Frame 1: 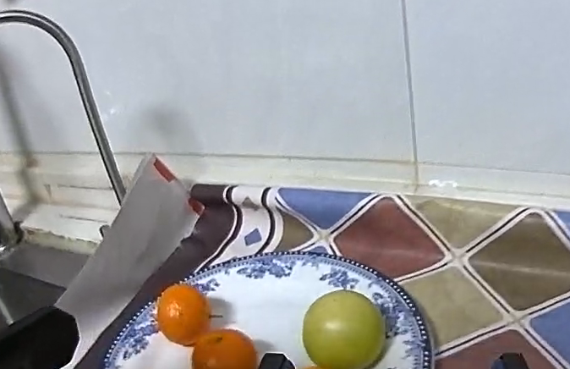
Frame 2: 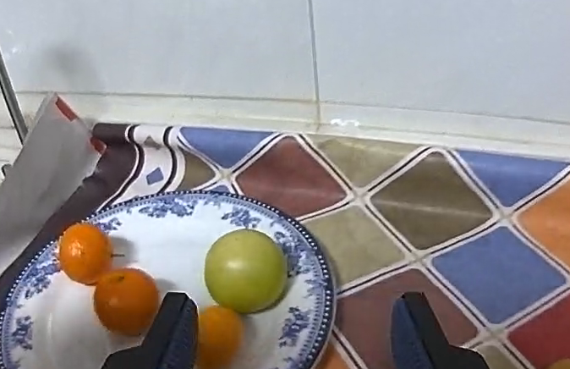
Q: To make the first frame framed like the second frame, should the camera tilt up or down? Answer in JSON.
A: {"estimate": "down"}
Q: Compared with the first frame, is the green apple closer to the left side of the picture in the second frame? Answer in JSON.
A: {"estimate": "yes"}
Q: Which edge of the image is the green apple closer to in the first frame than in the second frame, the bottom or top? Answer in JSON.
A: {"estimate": "bottom"}
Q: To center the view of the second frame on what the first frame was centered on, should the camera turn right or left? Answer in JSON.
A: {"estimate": "left"}
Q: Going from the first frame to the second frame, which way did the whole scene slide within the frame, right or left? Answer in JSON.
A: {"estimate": "left"}
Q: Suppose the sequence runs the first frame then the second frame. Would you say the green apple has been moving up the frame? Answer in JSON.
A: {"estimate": "yes"}
